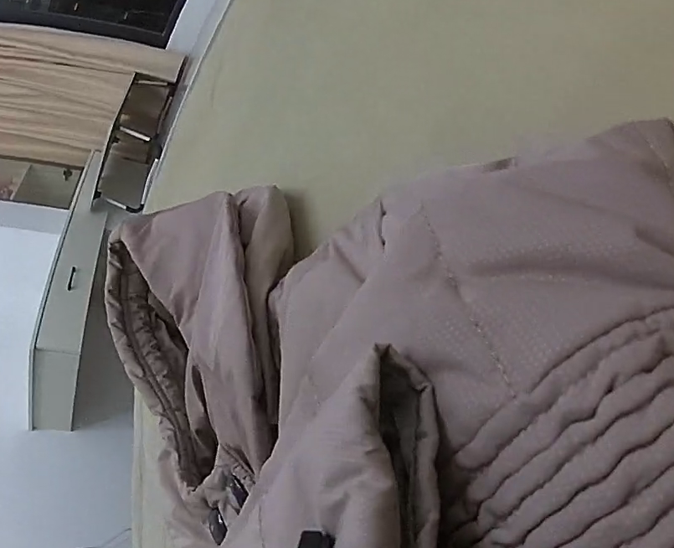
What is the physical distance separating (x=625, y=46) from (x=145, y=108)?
264.3 centimetres

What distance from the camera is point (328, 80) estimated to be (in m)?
0.370

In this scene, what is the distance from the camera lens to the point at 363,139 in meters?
0.285

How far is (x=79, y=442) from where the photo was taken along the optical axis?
169.8cm

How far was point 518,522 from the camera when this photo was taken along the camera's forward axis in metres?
0.080

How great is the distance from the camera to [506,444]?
88mm

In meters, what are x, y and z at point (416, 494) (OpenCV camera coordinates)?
(0.016, 0.043, 0.094)

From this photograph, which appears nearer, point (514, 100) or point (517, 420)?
point (517, 420)

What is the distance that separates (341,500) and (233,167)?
501mm

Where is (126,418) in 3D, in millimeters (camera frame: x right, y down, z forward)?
(-851, 534, 1874)

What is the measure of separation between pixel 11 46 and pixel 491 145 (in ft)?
9.015

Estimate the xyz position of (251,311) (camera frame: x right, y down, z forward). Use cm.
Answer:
(-4.2, 1.7, 25.1)

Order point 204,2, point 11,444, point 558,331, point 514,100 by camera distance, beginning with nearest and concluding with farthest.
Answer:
point 558,331
point 514,100
point 11,444
point 204,2

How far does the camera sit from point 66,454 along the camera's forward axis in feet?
5.372

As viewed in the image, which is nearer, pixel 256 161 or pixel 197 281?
pixel 197 281

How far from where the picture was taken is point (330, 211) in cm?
29.5

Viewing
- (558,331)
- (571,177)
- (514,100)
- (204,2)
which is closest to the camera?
(558,331)

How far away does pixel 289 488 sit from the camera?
0.379 ft

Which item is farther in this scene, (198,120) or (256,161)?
(198,120)

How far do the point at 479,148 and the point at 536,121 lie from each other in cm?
2.9

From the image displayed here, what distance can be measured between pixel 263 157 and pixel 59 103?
2.457m

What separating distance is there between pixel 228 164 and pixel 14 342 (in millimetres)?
1850

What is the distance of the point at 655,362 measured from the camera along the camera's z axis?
0.257 ft
